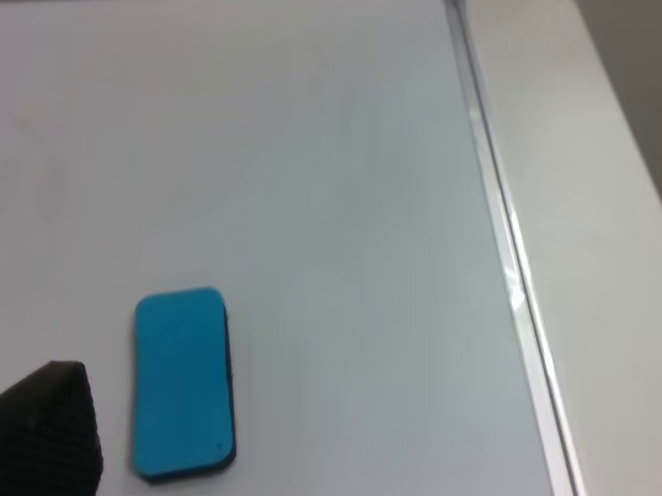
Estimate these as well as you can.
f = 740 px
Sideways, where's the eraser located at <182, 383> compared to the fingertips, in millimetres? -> Left: 124 millimetres
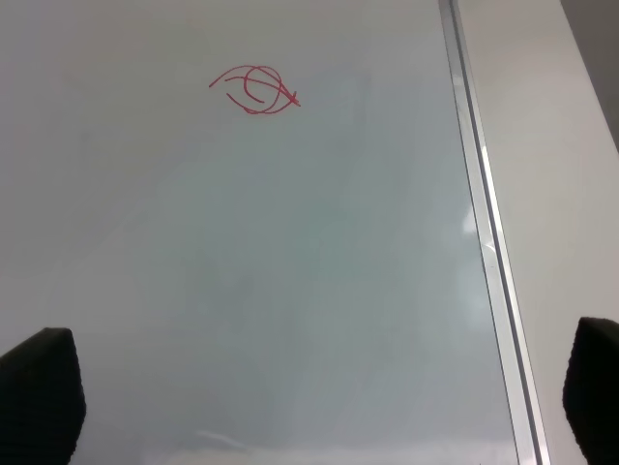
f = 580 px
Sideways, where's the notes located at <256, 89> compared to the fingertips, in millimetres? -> Left: 46 millimetres
